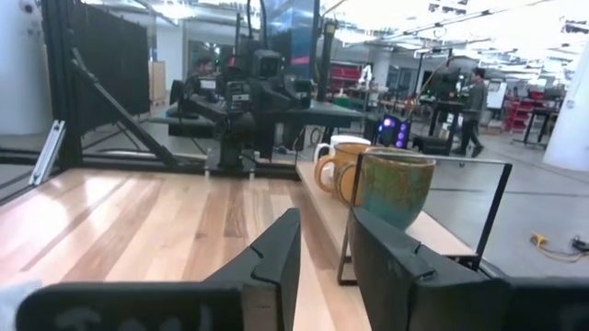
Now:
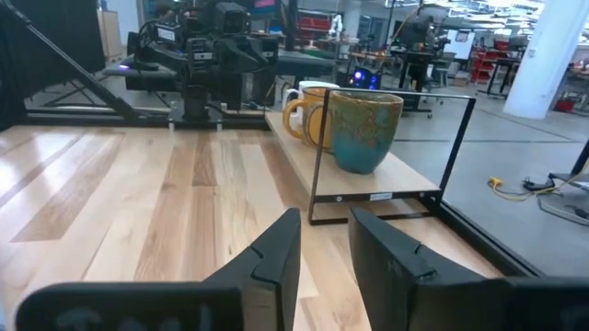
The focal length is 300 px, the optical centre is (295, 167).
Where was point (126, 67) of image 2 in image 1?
[169, 115]
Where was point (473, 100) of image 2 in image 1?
[509, 165]
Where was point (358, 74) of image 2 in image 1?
[387, 122]
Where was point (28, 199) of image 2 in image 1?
[75, 242]
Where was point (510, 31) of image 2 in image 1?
[545, 82]
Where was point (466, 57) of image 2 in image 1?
[498, 106]
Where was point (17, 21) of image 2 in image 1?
[87, 80]
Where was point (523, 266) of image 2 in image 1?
out of view
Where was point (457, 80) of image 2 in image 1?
[490, 129]
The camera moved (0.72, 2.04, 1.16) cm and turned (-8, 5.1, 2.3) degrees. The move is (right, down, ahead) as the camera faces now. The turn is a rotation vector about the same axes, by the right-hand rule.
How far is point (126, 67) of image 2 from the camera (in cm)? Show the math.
In image 1: (169, 115)
Lens distortion: small
Corrected for the turn = (169, 115) rotated by (8, -5.1, -2.3) degrees = (128, 73)
Parallax in y = 73 - 67 = 6 px, too small to triangulate
Depth by eye ≈ 97.0 cm
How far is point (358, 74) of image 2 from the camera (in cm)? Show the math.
In image 1: (387, 122)
Lens distortion: small
Corrected for the turn = (387, 122) rotated by (8, -5.1, -2.3) degrees = (358, 76)
Parallax in y = 76 - 74 = 2 px, too small to triangulate
Depth by eye ≈ 488.1 cm
